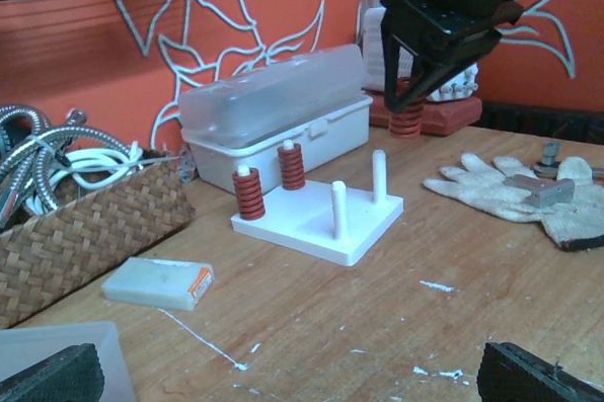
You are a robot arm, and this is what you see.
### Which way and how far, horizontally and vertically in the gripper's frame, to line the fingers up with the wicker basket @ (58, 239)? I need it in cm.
21.7 centimeters to the left, then 10.0 centimeters down

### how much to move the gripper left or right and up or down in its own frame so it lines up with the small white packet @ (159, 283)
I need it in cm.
12.0 centimeters to the left, then 13.4 centimeters down

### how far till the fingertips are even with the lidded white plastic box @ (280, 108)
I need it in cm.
around 44.8 centimeters

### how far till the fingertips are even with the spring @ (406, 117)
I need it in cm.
around 30.9 centimeters

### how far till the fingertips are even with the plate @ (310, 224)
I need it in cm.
around 30.8 centimeters

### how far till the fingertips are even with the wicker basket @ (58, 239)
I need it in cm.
around 25.0 centimeters

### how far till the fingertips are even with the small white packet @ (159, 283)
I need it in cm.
around 23.1 centimeters

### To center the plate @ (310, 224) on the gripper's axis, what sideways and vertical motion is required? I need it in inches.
0.8 inches to the right, then 4.3 inches down

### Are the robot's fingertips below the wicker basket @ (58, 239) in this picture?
yes

